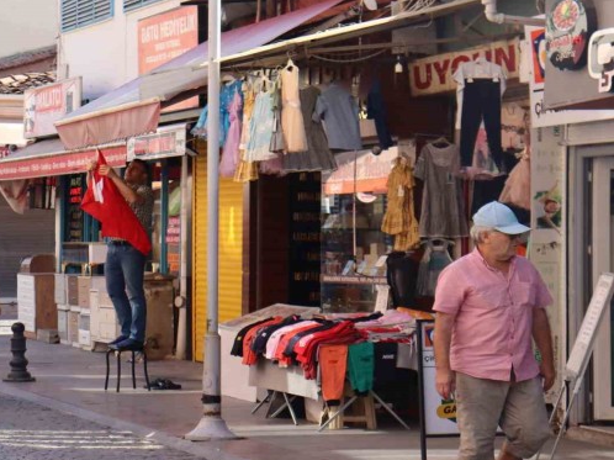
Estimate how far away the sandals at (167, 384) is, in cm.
1561.7
